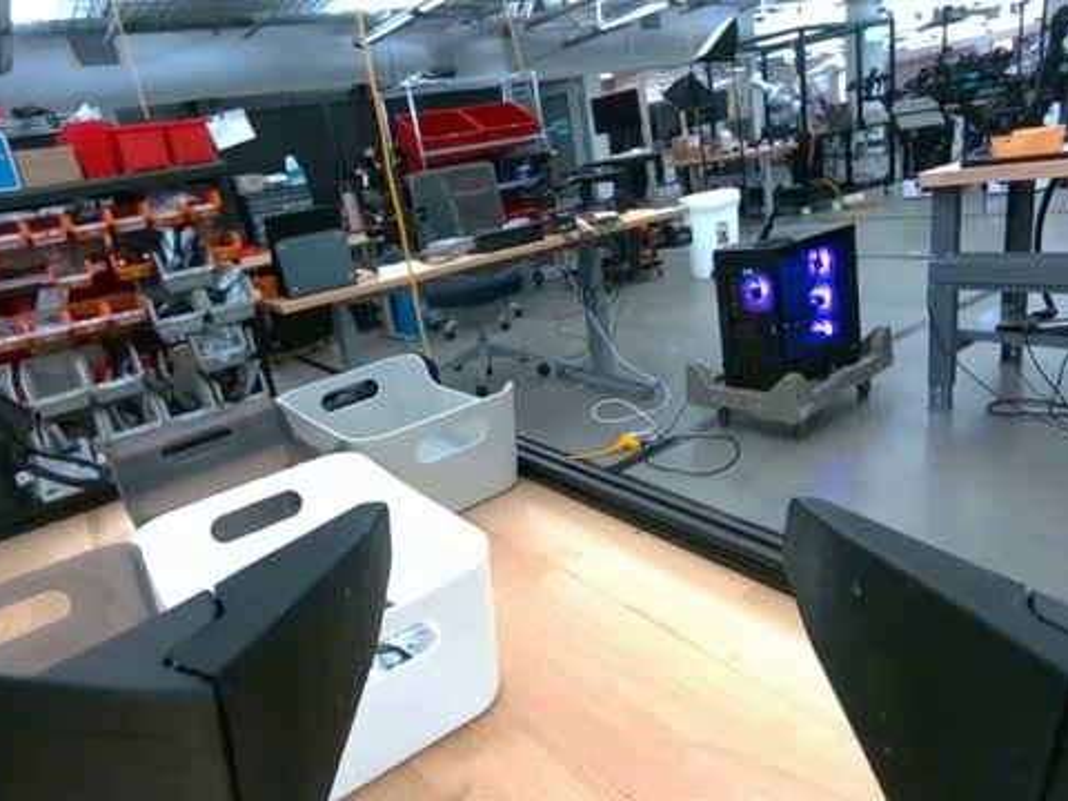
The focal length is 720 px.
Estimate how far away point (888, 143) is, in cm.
431.9
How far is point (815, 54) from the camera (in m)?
4.399
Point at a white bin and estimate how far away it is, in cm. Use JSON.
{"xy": [434, 432], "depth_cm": 51.9}
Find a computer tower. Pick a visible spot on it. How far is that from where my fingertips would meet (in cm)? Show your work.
Where the fingertips would meet: pixel (585, 524), depth ~ 10.9 cm
Computer tower: pixel (786, 279), depth ~ 246.1 cm
Forward = object depth - fingertip depth = 246.1 - 10.9 = 235.2 cm
Right of the fingertips ~ 91.9 cm
Down from the fingertips ~ -44.2 cm
Distance = sqrt(forward**2 + right**2 + down**2) = sqrt(235.2**2 + 91.9**2 + (-44.2)**2) = 256.4 cm
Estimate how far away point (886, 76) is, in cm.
421.4
